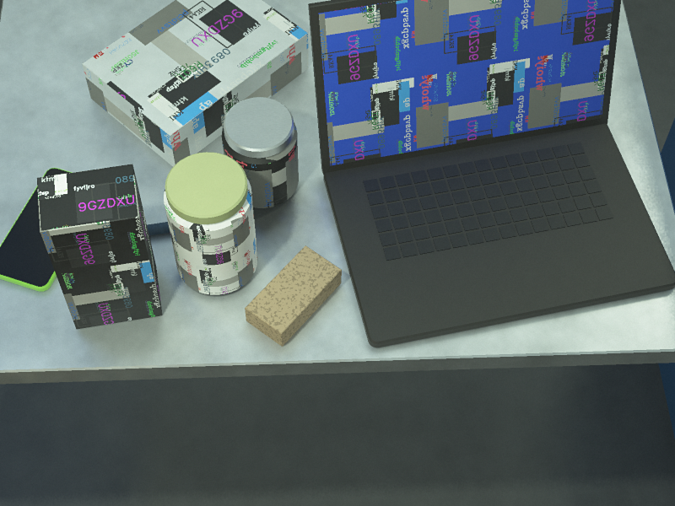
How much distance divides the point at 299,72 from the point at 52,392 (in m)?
0.754

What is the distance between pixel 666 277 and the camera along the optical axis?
1.247 metres

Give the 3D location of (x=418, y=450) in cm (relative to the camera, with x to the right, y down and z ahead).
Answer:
(12.7, 31.2, 180.6)

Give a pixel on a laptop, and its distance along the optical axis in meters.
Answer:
(477, 162), 1.330 meters

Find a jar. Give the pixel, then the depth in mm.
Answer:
[263, 148], 1218 mm

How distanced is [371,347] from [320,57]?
0.313 m

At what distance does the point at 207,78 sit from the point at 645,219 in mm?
526

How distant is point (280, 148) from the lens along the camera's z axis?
1.227m

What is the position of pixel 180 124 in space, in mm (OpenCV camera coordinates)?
(-178, -145, 1292)

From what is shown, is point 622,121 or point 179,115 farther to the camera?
point 622,121

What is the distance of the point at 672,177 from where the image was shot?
1.794 metres

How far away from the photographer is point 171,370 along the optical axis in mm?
1203

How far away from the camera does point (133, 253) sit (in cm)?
112.1

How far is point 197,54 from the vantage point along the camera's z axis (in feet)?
4.429

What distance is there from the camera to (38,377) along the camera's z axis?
120.4cm

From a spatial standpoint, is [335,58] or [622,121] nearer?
[335,58]

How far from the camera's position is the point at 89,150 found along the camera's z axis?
4.430 ft

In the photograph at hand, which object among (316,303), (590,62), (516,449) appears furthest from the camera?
(516,449)

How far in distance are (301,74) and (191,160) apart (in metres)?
0.309
